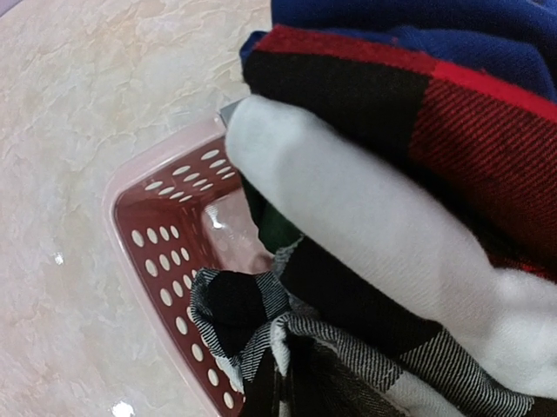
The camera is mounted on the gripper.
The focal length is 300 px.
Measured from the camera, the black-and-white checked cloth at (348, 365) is 6.3 centimeters away.
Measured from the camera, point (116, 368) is 18.8 centimeters away.
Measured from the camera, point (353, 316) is 6.6 centimeters away.
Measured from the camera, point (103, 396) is 18.6 centimeters away.
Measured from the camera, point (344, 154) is 5.4 centimeters away.
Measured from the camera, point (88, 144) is 19.5 centimeters away.
